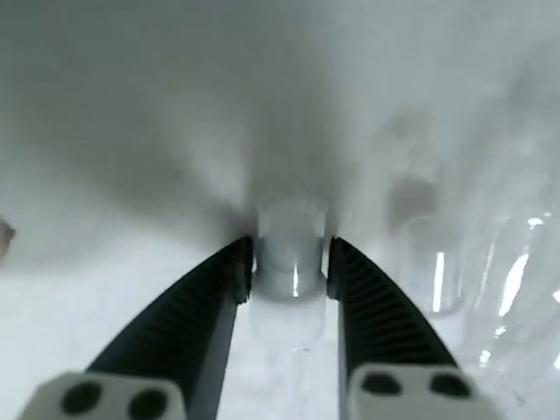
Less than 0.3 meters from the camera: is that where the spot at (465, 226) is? Yes
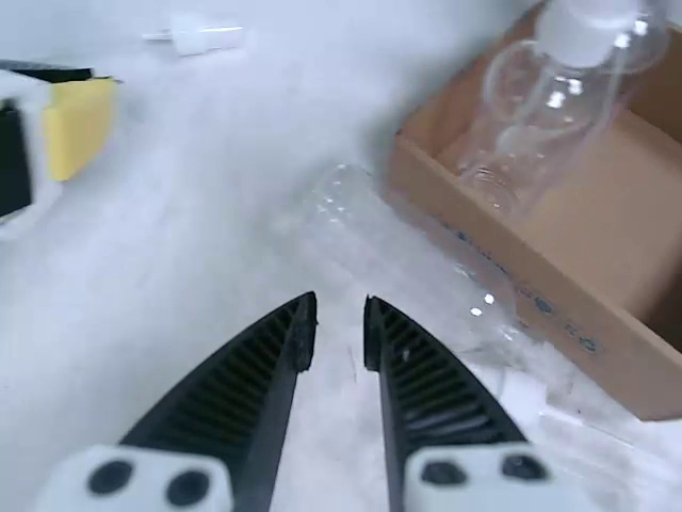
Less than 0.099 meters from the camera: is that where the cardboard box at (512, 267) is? No
